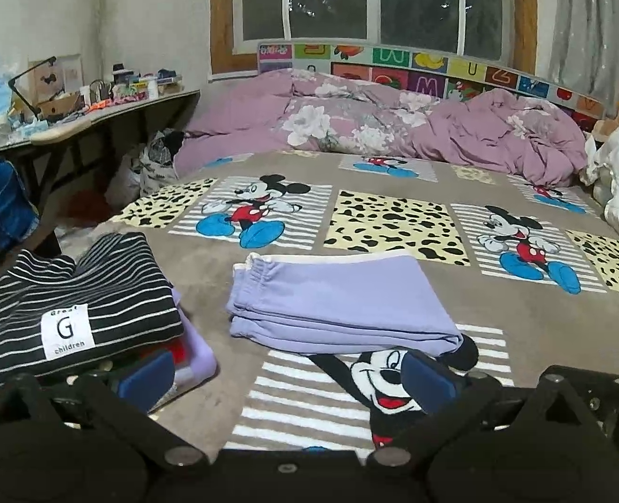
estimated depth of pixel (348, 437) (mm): 297
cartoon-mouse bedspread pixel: (382, 193)
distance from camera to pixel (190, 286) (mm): 499
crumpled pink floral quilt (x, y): (382, 122)
